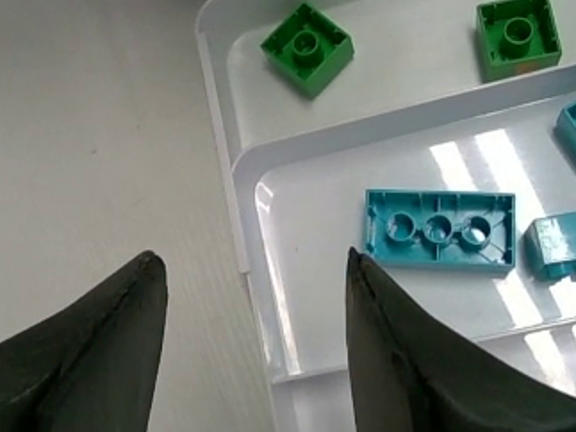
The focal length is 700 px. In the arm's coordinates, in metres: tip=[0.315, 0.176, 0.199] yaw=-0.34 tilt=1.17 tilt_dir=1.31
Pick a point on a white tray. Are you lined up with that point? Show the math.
White tray: pixel (409, 118)
Where the gripper would land if it went straight down: (347, 336)
Gap right in the picture ≈ 0.033 m
Gap up in the picture ≈ 0.096 m
Picture right, in the arm's axes = (cos(yaw), sin(yaw)) = (cos(-0.34), sin(-0.34)) = (0.943, -0.333)
Picture up, in the arm's axes = (-sin(yaw), cos(yaw)) = (0.333, 0.943)
Move = gap right · picture right + gap up · picture up = 0.033 · (0.943, -0.333) + 0.096 · (0.333, 0.943) = (0.063, 0.080) m
Target = tip + move = (0.315, 0.176) + (0.063, 0.080) = (0.378, 0.256) m
Length of the move = √(0.063² + 0.080²) = 0.102 m
Lined up (within 0.02 m)? 0.102 ≥ 0.02, so no
